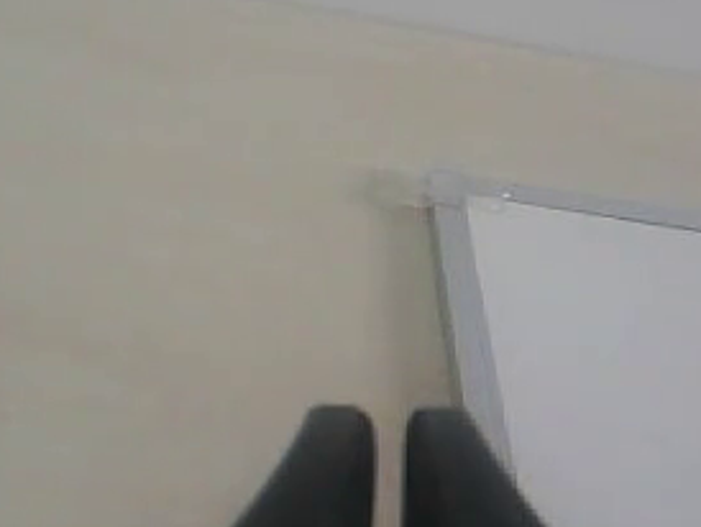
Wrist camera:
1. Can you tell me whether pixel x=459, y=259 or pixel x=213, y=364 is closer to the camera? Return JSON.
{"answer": "pixel x=213, y=364"}
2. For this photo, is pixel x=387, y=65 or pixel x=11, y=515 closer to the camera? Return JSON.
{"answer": "pixel x=11, y=515"}
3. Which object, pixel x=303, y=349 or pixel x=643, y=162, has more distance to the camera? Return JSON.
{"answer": "pixel x=643, y=162"}
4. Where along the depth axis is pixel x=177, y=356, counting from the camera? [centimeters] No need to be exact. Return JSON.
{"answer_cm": 42}
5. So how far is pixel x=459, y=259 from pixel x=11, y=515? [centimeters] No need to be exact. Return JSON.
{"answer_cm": 20}
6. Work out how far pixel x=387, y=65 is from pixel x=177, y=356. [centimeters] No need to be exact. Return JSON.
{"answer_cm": 26}
